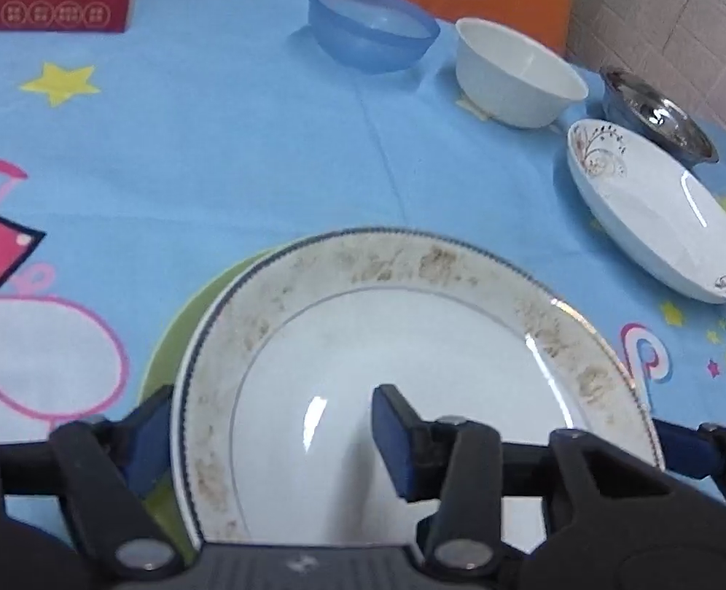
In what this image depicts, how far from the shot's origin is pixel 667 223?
1.260 feet

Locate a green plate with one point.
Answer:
[174, 348]

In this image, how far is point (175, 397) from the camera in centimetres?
12.9

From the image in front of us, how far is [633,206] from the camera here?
0.376 meters

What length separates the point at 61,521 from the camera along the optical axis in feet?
0.418

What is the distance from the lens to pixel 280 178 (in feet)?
0.854

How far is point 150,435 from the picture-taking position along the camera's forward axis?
0.375 ft

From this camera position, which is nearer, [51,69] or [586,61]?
[51,69]

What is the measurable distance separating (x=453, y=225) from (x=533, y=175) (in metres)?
0.105

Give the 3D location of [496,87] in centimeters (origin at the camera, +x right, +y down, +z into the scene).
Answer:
(9.6, -14.3, 35.4)

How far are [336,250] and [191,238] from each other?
0.070 m

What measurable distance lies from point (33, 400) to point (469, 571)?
0.150 metres

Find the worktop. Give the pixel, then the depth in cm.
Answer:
[182,142], 25.4 cm

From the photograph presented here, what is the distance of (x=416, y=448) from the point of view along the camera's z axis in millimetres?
111

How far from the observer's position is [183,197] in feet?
0.757

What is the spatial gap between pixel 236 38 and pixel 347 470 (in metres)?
0.310

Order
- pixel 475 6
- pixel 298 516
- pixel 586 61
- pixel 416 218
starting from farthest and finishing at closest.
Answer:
1. pixel 586 61
2. pixel 475 6
3. pixel 416 218
4. pixel 298 516

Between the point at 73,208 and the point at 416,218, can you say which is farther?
the point at 416,218

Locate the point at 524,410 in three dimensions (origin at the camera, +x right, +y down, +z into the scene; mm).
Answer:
(61, 44, 196)
